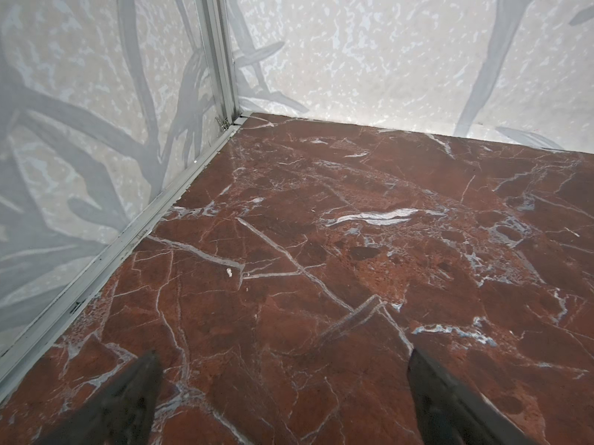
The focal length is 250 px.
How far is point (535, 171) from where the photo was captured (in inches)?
12.48

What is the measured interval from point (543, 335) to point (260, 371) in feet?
0.658

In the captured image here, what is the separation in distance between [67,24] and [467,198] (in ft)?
1.393

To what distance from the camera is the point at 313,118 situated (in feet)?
1.473

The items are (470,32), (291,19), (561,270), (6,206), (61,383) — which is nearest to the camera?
(61,383)

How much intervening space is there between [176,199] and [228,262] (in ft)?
0.360

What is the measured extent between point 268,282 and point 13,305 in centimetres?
23.4

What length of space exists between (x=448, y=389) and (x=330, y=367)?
0.351 ft

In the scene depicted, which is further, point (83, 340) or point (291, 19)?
point (291, 19)

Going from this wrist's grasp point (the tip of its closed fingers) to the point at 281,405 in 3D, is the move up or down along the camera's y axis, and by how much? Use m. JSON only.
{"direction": "down", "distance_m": 0.054}

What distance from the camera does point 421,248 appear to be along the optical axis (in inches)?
9.32

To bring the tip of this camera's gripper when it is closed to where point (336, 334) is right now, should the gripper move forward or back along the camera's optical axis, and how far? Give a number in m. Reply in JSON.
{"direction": "forward", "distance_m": 0.088}

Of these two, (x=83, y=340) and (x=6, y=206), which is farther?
(x=6, y=206)

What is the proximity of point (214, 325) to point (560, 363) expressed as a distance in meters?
0.236

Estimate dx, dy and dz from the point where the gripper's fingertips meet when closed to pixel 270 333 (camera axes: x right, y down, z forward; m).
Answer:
(-0.014, 0.025, 0.088)

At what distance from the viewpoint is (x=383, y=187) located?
0.294m

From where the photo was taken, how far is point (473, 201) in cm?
28.0

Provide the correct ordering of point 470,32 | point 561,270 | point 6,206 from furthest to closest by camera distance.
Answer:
point 470,32, point 561,270, point 6,206

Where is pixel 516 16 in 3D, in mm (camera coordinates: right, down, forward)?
(258, -227, 308)

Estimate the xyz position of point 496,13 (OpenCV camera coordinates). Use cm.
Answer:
(23.7, -23.3, 31.1)

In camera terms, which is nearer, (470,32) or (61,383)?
(61,383)

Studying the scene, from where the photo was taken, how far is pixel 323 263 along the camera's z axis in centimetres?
22.3

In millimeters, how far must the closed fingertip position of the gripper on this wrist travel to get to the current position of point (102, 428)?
55

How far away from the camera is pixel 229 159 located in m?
0.330

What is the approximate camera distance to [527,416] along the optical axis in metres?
0.155

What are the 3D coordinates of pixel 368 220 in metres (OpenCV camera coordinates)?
(0.072, -0.002, 0.260)

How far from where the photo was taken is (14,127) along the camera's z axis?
0.193m
